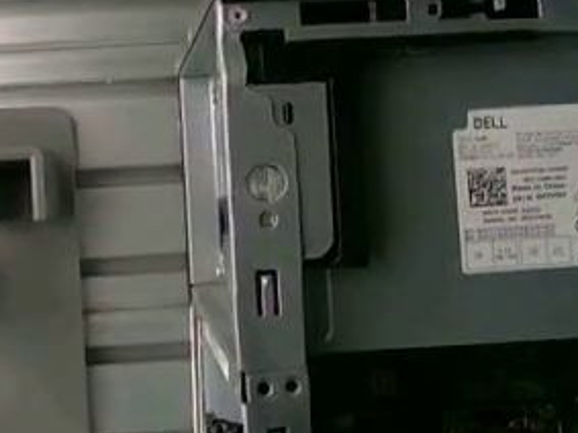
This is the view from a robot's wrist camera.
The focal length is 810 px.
(1) In this photo, does pixel (523, 380) lie less than 60 centimeters from the point the shot was taken from?
Solution: yep
(2) Tell me how far into the scene pixel (493, 254) sits, measured from the camera.
Solution: 22.4 centimeters
(3) Checking: how far is pixel (483, 227) from my camera right now?
Solution: 22.3 centimeters
(4) camera to pixel (401, 148) distance pls
Solution: 21.8 centimeters
